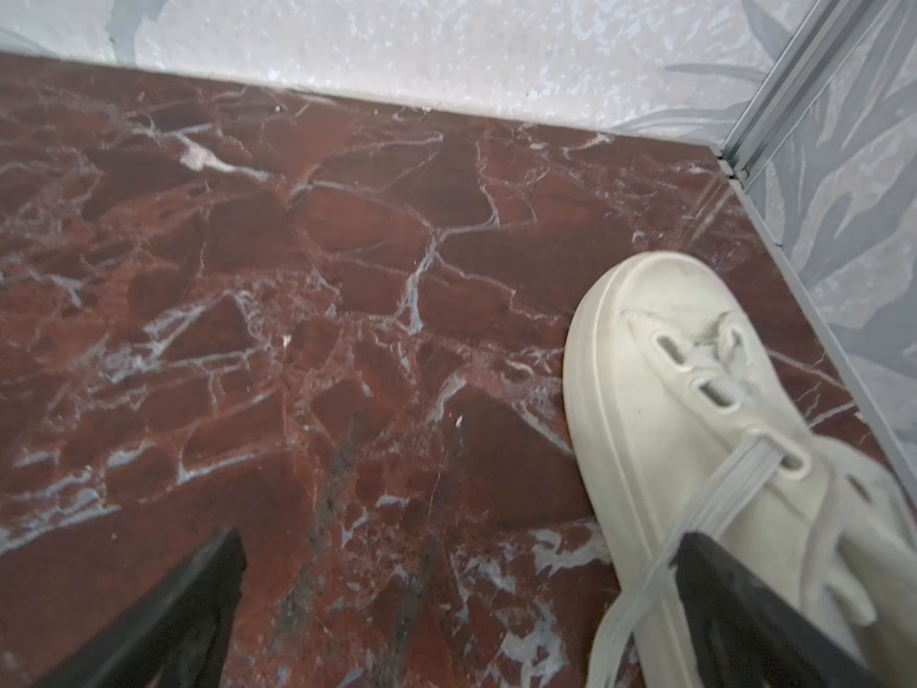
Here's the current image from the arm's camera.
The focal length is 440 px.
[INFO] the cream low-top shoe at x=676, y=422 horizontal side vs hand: Right.
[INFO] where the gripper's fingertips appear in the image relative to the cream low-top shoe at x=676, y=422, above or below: Below.
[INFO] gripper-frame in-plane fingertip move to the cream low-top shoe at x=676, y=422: Right by 97 mm, down by 40 mm.
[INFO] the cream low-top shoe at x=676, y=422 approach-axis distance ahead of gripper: 83 mm.
